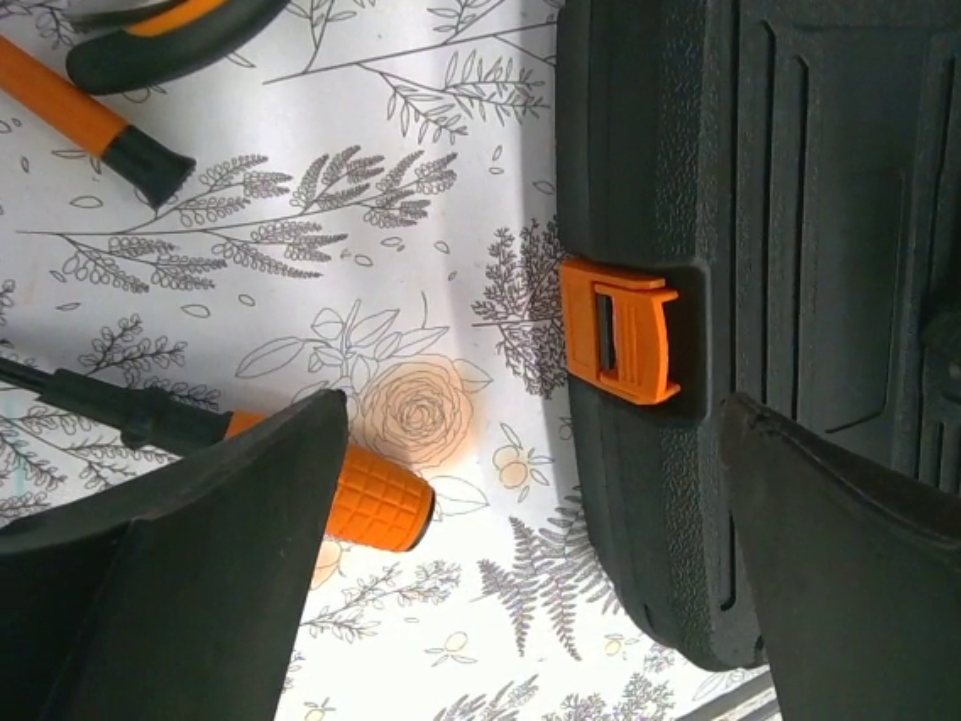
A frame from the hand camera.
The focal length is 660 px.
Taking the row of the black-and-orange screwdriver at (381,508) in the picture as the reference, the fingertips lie above it.
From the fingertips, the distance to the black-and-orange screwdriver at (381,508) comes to 66mm.
